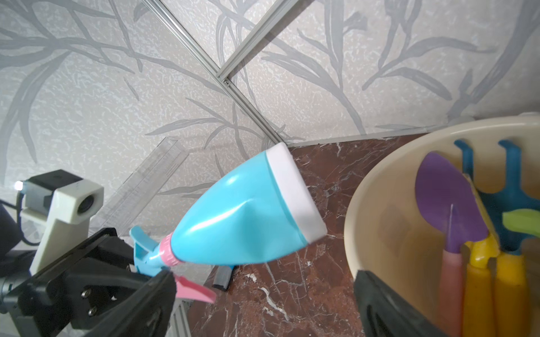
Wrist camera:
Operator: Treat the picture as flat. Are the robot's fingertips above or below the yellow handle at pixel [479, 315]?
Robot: In the picture, the robot's fingertips are above the yellow handle at pixel [479, 315].
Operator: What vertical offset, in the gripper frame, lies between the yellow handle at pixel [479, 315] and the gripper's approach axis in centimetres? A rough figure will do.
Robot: A correction of 13 centimetres down.
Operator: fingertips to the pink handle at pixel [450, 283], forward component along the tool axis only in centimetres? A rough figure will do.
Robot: 8 centimetres forward.
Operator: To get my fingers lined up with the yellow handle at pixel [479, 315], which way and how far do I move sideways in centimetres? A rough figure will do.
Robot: About 23 centimetres right.
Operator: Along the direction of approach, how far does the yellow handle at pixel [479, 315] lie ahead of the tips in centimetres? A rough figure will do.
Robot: Around 6 centimetres forward.
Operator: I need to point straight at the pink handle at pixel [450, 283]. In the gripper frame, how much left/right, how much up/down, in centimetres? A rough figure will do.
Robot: Move the gripper 22 centimetres right and 12 centimetres down.
